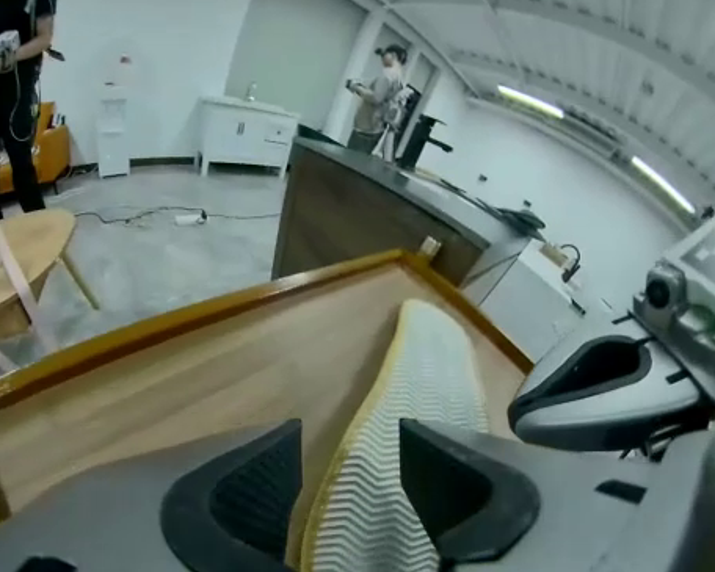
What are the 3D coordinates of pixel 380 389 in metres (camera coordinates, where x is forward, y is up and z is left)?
(0.141, -0.065, -0.015)

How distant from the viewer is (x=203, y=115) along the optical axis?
183.0 cm

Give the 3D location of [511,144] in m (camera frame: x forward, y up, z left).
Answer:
(3.910, 2.821, -3.024)

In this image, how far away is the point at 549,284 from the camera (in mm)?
1226

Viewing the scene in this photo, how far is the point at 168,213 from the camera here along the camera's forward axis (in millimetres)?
1343

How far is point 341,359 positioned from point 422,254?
0.673ft

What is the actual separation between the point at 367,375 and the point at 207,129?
2645mm

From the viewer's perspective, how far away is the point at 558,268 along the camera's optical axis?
6.720 ft

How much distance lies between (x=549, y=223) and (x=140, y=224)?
5792 millimetres

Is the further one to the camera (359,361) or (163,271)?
(163,271)

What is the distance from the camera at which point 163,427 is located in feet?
0.29

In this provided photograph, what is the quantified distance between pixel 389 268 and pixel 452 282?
0.10 meters

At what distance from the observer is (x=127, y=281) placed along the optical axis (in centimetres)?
83.3

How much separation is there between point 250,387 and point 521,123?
577.4 centimetres

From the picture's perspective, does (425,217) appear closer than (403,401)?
No

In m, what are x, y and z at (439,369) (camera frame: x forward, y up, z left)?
(0.176, -0.065, -0.066)

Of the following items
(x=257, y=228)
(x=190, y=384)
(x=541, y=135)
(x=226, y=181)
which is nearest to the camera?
(x=190, y=384)

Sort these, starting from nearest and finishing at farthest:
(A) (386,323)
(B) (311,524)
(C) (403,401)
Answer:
(B) (311,524)
(C) (403,401)
(A) (386,323)

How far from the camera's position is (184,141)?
199.8 cm

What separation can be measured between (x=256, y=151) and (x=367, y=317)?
8.985 feet

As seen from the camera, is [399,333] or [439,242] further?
[439,242]

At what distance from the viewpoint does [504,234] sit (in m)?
0.41

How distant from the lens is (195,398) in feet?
0.35
